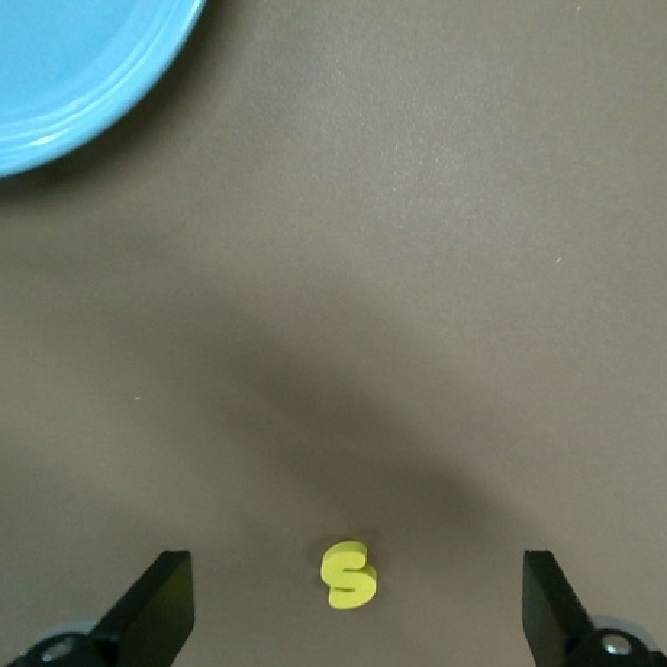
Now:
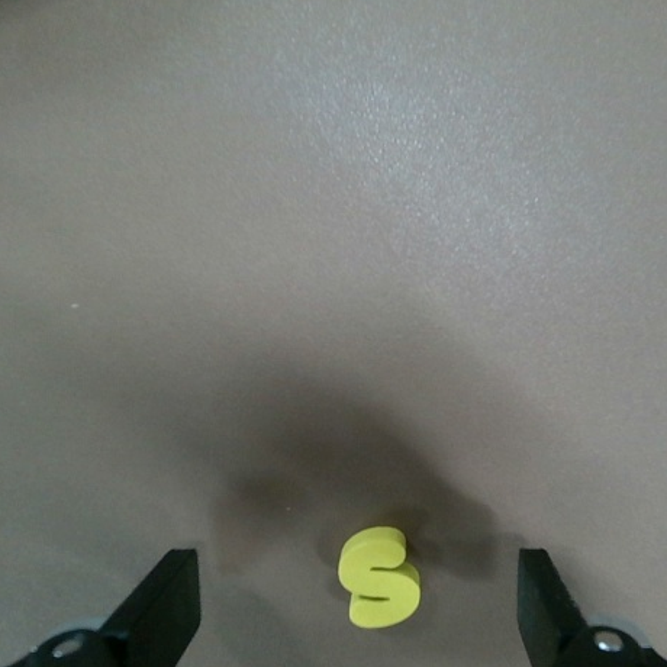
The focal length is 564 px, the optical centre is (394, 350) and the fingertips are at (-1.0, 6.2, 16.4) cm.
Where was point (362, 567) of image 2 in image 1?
[336, 569]
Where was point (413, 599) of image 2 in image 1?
[371, 589]
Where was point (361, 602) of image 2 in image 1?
[336, 592]
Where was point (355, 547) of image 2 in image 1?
[332, 557]
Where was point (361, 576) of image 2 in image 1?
[336, 575]
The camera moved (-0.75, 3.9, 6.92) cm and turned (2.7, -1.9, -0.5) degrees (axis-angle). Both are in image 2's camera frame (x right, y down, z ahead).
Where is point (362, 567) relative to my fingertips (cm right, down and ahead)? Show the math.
Same point in image 1: (336, 569)
Lens distortion: small
Without the rotation = (336, 569) rotated by (-2.7, 1.9, 0.5) degrees = (352, 599)
Shift in y = 599 - 567 = 32 px
Pixels from centre = 599 - 350 = 249 px
Depth = (focal length * move down - pixels from centre * move ahead) / shift = (564 * 3.9 - 249 * 6.92) / 32 = (2199.6 - 1723.08) / 32 = 476.52 / 32 = 14.9 cm
Right of the camera = (x - centre x) * depth / focal length = (362 - 394) * 14.9 / 564 = -0.8 cm
Down from the camera = (y - centre y) * depth / focal length = (567 - 350) * 14.9 / 564 = 5.7 cm
From the fingertips = (right, down, depth) - fingertips = (-0.8, 5.7, 14.9) - (-1.0, 6.2, 16.4) = (0.2, -0.5, -1.5) cm
Between the fingers? yes
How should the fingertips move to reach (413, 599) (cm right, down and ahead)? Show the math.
Same point in image 1: (371, 589)
Lens distortion: small
Without the rotation = (371, 589) rotated by (-2.7, 1.9, 0.5) degrees = (387, 621)
Shift in x = 387 - 413 = -26 px
Pixels from centre = 387 - 394 = -7 px
Depth = (focal length * move right - pixels from centre * move ahead) / shift = (564 * (-0.75) - (-7) * 6.92) / (-26) = (-423 - (-48.44)) / (-26) = -374.56 / (-26) = 14.4 cm
Right of the camera = (x - centre x) * depth / focal length = (413 - 394) * 14.4 / 564 = 0.5 cm
Down from the camera = (y - centre y) * depth / focal length = (599 - 350) * 14.4 / 564 = 6.4 cm
From the fingertips = (right, down, depth) - fingertips = (0.5, 6.4, 14.4) - (-1.0, 6.2, 16.4) = (1.5, 0.2, -2.0) cm
Between the fingers? yes
